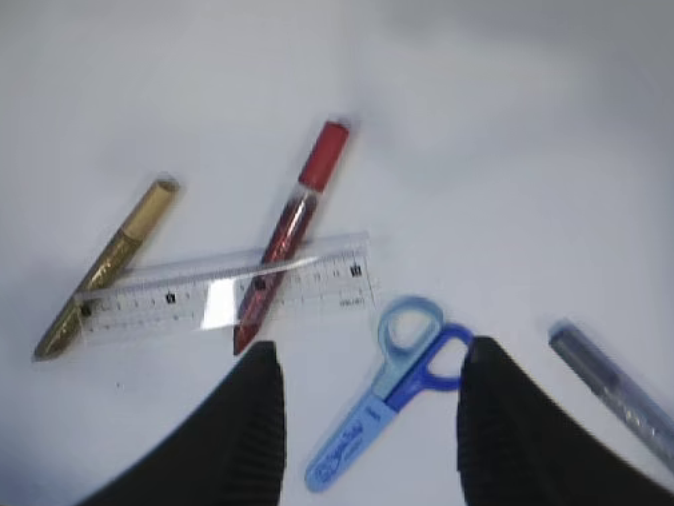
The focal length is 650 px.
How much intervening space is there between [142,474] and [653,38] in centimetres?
26.9

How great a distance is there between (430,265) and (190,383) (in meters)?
0.151

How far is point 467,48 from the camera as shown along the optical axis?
0.287 meters

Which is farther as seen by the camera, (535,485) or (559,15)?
(559,15)

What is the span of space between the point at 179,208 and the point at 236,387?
0.261m

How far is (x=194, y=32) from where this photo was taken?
0.322 metres

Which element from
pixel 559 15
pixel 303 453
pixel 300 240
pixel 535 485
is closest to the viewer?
pixel 535 485

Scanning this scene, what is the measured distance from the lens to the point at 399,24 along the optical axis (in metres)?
0.293

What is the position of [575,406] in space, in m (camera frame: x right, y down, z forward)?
(0.114, 0.073, 0.312)

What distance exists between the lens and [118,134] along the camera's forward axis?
1.138 ft

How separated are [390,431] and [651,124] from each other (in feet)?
0.639

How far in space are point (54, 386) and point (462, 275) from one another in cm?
24.7

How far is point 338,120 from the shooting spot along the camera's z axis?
0.312 metres

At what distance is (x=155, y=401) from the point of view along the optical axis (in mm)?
378

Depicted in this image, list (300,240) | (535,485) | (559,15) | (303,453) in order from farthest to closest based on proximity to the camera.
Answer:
(303,453) > (300,240) > (559,15) > (535,485)

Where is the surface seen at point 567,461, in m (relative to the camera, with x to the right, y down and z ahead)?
(0.028, 0.025, 0.079)

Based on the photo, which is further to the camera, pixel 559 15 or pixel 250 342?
pixel 250 342

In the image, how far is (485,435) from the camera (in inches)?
3.89

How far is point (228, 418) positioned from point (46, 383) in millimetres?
347

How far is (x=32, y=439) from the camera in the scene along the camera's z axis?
0.410 metres

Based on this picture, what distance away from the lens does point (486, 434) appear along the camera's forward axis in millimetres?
98

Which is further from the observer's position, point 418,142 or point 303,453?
point 303,453

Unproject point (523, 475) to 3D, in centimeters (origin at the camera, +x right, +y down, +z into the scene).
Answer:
(2.3, 2.7, 8.0)
